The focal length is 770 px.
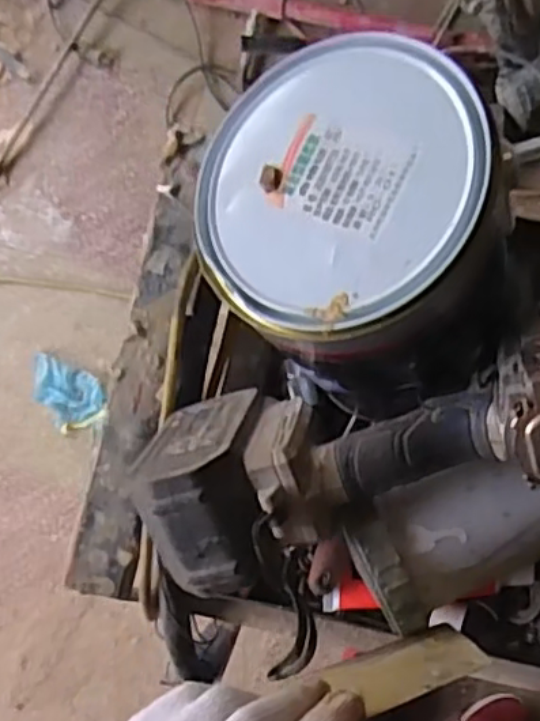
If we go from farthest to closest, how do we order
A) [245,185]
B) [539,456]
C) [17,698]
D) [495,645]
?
[17,698] > [495,645] > [245,185] > [539,456]

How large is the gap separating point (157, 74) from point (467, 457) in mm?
1336

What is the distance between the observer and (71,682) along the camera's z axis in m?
1.395

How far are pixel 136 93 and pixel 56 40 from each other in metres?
0.181

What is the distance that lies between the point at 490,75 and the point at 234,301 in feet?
3.872

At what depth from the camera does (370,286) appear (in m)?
0.372

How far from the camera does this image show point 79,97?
159.9 centimetres

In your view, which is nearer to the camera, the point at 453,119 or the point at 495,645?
the point at 453,119

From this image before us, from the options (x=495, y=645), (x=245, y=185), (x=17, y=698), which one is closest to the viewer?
(x=245, y=185)

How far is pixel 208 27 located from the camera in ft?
5.133

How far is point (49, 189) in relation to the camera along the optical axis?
5.156 feet

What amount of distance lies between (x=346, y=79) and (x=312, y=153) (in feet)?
0.124

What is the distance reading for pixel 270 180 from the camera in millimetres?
414

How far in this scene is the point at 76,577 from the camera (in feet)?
1.766

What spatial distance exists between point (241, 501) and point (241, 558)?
0.034 m

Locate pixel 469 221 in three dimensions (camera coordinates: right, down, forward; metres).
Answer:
(0.093, -0.061, 0.363)

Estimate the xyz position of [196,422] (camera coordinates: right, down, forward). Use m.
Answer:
(-0.043, 0.040, 0.476)

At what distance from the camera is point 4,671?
141.3cm

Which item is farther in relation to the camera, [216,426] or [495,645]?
[495,645]

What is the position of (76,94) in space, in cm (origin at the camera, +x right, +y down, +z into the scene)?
(-34.1, -46.7, 159.8)

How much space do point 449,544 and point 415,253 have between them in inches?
6.47

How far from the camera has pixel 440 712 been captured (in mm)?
1255
